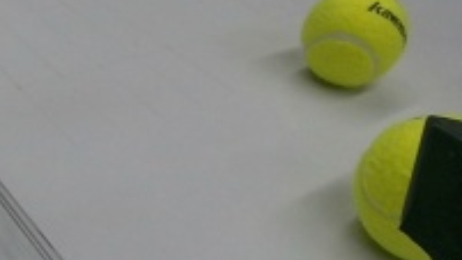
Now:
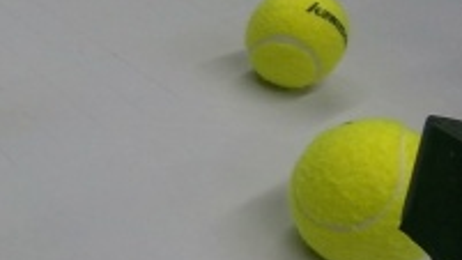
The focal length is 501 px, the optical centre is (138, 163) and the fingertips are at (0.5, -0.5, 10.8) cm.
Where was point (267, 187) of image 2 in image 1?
[327, 181]
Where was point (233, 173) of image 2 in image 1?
[291, 166]
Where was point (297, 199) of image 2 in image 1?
[364, 191]
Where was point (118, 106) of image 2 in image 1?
[175, 98]
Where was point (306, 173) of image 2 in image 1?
[376, 166]
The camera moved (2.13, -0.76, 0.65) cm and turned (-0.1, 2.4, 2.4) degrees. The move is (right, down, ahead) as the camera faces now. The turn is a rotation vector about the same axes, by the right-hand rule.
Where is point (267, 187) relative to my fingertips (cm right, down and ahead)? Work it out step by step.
Same point in image 1: (327, 181)
Lens distortion: small
With the camera's turn undone = (327, 181) rotated by (0.1, -2.4, -2.4) degrees = (304, 172)
Parallax in x = 304 - 267 = 37 px
Pixels from centre = 304 - 138 = 166 px
Depth = (focal length * move right - pixels from centre * move ahead) / parallax = (501 * 2.13 - 166 * 0.65) / 37 = (1067.13 - 107.9) / 37 = 959.23 / 37 = 25.9 cm
Right of the camera = (x - centre x) * depth / focal length = (267 - 138) * 25.9 / 501 = 6.7 cm
Down from the camera = (y - centre y) * depth / focal length = (187 - 163) * 25.9 / 501 = 1.2 cm
From the fingertips = (right, down, depth) - fingertips = (6.7, 1.2, 25.9) - (0.5, -0.5, 10.8) = (6.2, 1.7, 15.1) cm
If I closed now, would that point be between the fingertips? no
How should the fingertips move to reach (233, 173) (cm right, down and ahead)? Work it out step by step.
Same point in image 1: (291, 166)
Lens distortion: small
With the camera's turn undone = (291, 166) rotated by (0.1, -2.4, -2.4) degrees = (268, 159)
Parallax in x = 268 - 233 = 35 px
Pixels from centre = 268 - 138 = 130 px
Depth = (focal length * move right - pixels from centre * move ahead) / parallax = (501 * 2.13 - 130 * 0.65) / 35 = (1067.13 - 84.5) / 35 = 982.63 / 35 = 28.1 cm
Right of the camera = (x - centre x) * depth / focal length = (233 - 138) * 28.1 / 501 = 5.3 cm
Down from the camera = (y - centre y) * depth / focal length = (173 - 163) * 28.1 / 501 = 0.6 cm
From the fingertips = (right, down, depth) - fingertips = (5.3, 0.6, 28.1) - (0.5, -0.5, 10.8) = (4.8, 1.1, 17.3) cm
If I closed now, would that point be between the fingertips? no
